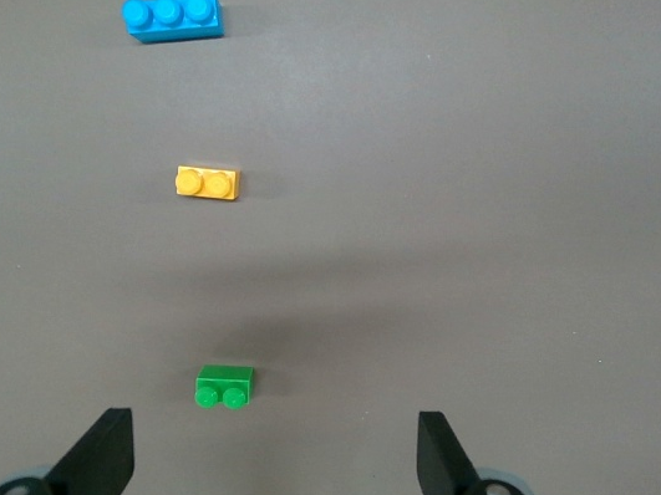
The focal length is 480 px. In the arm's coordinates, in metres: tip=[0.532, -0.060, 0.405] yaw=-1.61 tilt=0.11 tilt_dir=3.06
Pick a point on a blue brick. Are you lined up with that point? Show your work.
Blue brick: pixel (171, 16)
Where the gripper would land: (301, 221)
Offset right in the picture ≈ -0.125 m
Offset up in the picture ≈ 0.219 m
Picture right, in the arm's axes = (cos(yaw), sin(yaw)) = (cos(-1.61), sin(-1.61)) = (-0.039, -0.999)
Picture up, in the arm's axes = (-sin(yaw), cos(yaw)) = (0.999, -0.039)
Move = offset right * picture right + offset up * picture up = -0.125 * (-0.039, -0.999) + 0.219 * (0.999, -0.039) = (0.224, 0.116) m
Goal = tip + move = (0.532, -0.060) + (0.224, 0.116) = (0.756, 0.056) m
Distance to move = sqrt(0.224^2 + 0.116^2) = 0.252 m
Lined up (within 0.02 m)? 0.252 >= 0.02, so no
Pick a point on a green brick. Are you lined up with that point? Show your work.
Green brick: pixel (224, 387)
Where the gripper would land: (301, 221)
Offset right in the picture ≈ -0.093 m
Offset up in the picture ≈ -0.185 m
Picture right, in the arm's axes = (cos(yaw), sin(yaw)) = (cos(-1.61), sin(-1.61)) = (-0.039, -0.999)
Picture up, in the arm's axes = (-sin(yaw), cos(yaw)) = (0.999, -0.039)
Move = offset right * picture right + offset up * picture up = -0.093 * (-0.039, -0.999) + (-0.185) * (0.999, -0.039) = (-0.181, 0.100) m
Goal = tip + move = (0.532, -0.060) + (-0.181, 0.100) = (0.351, 0.040) m
Distance to move = sqrt((-0.181)^2 + 0.100^2) = 0.207 m
Lined up (within 0.02 m)? 0.207 >= 0.02, so no
